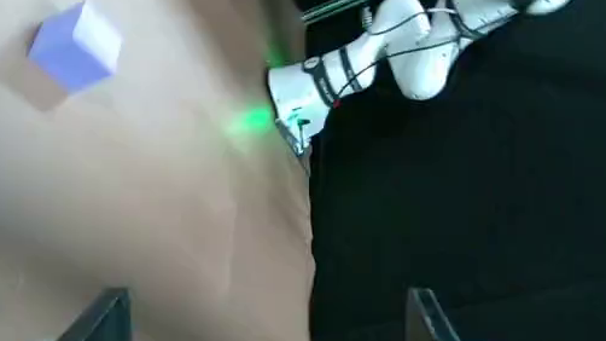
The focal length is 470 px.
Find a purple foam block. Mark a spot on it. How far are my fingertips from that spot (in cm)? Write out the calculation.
Where the fingertips would meet: pixel (271, 296), depth ≈ 15.6 cm
Purple foam block: pixel (75, 47), depth ≈ 45.6 cm
Ahead = object depth − fingertip depth = 45.6 − 15.6 = 30.0 cm
Right of the fingertips ≈ -20.8 cm
Down from the fingertips ≈ -14.5 cm
Total distance = √(ahead² + right² + down²) = √(30.0² + (-20.8)² + (-14.5)²) = 39.3 cm
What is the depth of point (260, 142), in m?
0.984
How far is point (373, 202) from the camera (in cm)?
108.1
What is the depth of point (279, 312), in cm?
81.6
